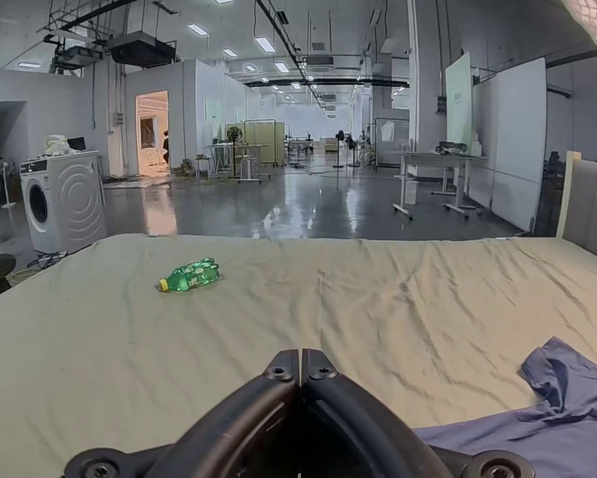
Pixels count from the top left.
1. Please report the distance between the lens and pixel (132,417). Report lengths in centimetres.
31.4 cm
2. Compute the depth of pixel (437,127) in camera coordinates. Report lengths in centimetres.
509.1 cm
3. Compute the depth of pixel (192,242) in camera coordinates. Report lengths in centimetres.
101.5 cm
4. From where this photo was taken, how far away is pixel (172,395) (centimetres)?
36.5 cm
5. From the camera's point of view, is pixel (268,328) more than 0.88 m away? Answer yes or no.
no
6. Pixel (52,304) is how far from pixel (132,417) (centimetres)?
46.2 cm
